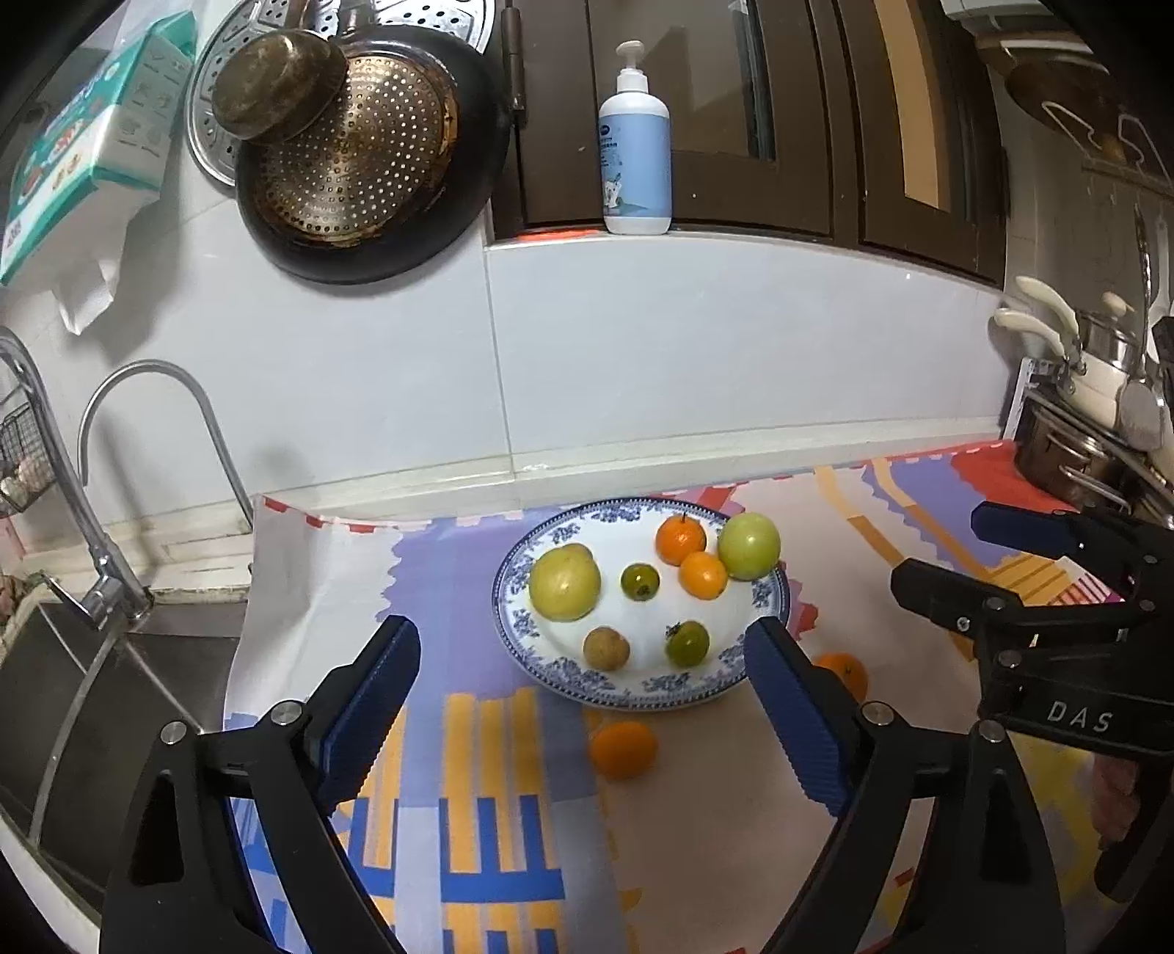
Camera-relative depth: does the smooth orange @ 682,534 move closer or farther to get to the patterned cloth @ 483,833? Closer.
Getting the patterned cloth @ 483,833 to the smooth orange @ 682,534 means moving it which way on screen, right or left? Right.
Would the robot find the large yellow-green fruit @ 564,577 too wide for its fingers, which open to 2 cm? Yes.
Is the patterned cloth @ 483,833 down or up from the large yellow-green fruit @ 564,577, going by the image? Down.
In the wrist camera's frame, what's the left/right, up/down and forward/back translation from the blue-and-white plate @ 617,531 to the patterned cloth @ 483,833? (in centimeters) Left: 8.2 cm; down: 14.5 cm; back: 20.7 cm.
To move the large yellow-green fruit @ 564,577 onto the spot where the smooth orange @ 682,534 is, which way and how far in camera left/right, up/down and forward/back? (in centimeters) Right: 8.9 cm; up: 2.4 cm; forward: 4.8 cm.
